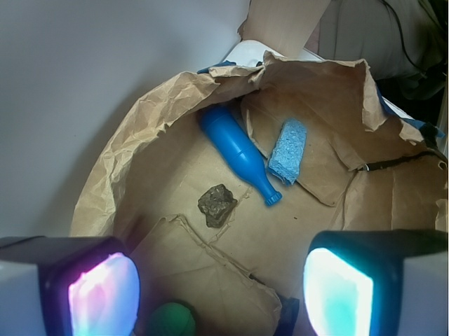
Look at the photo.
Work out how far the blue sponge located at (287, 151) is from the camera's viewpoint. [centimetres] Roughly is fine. around 22 centimetres
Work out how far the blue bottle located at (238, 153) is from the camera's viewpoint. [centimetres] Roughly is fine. around 22 centimetres
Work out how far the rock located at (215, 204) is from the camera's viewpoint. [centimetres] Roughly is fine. around 21 centimetres
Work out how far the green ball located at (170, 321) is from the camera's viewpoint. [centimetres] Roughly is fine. around 18 centimetres
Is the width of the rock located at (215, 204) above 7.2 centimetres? nope
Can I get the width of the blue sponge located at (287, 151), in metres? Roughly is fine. around 0.03 metres
